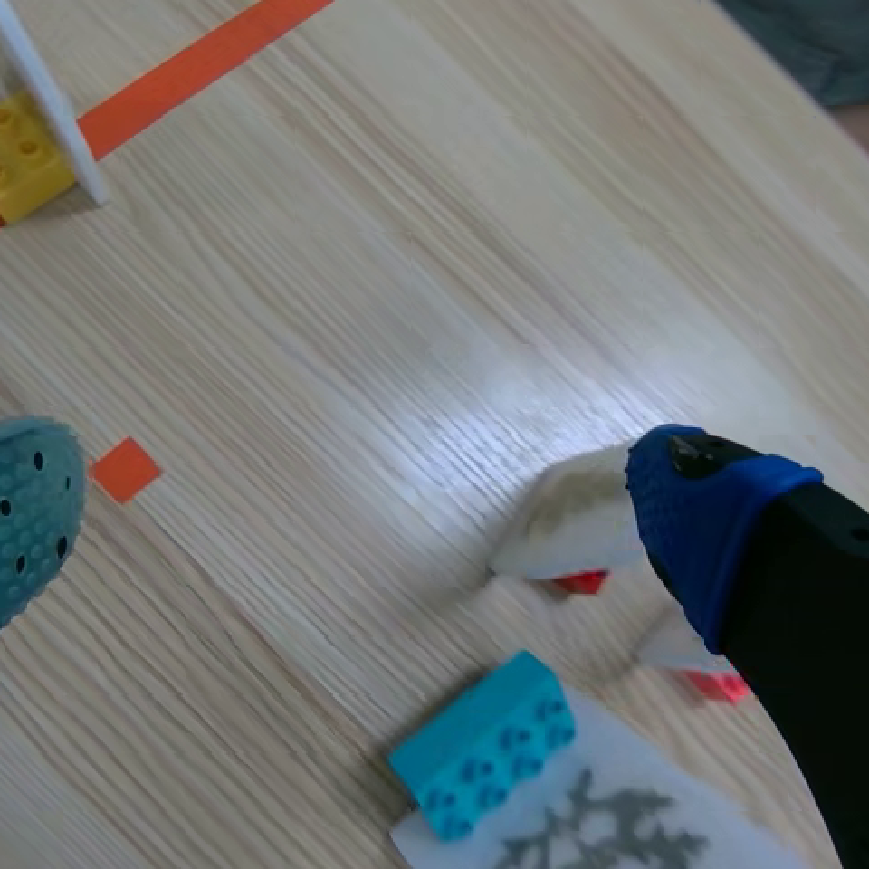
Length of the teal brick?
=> Roughly 6.4 cm
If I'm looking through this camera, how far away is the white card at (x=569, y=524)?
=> Roughly 25.0 cm
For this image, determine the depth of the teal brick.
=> Roughly 24.3 cm
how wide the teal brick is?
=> Roughly 3.7 cm
